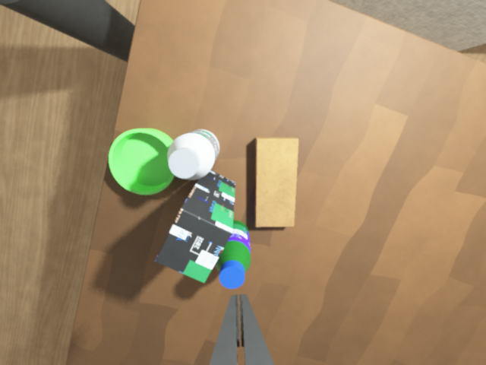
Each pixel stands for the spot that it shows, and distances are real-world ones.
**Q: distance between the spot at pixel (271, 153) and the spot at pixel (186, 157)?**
approx. 0.140 metres

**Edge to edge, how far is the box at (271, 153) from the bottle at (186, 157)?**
approx. 0.053 metres

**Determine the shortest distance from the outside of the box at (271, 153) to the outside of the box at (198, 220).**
approx. 0.030 metres

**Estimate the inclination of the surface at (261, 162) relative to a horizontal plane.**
approx. 0 deg

